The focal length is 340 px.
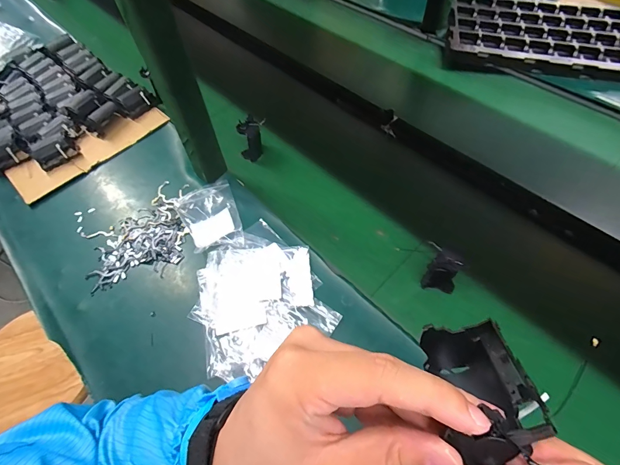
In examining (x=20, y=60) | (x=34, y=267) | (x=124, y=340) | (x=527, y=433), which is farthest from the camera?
(x=20, y=60)

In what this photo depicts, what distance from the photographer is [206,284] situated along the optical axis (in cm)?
48.2

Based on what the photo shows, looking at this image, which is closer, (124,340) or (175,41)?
(175,41)

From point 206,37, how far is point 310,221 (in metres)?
0.58

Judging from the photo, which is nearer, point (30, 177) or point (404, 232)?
point (404, 232)

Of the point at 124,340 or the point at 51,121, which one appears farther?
the point at 51,121

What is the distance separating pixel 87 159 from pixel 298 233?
426 mm

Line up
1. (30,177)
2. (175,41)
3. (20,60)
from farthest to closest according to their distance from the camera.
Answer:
(20,60)
(30,177)
(175,41)

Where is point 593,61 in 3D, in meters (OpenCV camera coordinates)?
(0.625, -0.378, 0.739)

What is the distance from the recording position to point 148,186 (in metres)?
0.60

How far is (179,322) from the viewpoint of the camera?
46.7cm

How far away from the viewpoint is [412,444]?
0.522 ft

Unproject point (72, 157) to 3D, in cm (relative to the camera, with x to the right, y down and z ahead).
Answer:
(-44.9, -14.2, 62.9)

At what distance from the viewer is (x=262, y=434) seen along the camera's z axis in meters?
0.16

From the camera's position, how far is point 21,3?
94.8 cm

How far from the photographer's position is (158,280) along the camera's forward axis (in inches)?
19.84

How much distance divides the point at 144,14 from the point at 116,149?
361 mm

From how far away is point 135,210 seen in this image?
22.55 inches

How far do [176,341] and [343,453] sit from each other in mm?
355

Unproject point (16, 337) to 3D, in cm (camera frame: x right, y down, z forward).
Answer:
(-67.2, 24.0, 76.8)

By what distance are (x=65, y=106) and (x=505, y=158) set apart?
3.070ft

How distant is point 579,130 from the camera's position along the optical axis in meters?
0.68

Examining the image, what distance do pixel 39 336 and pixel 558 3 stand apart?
1.54 m
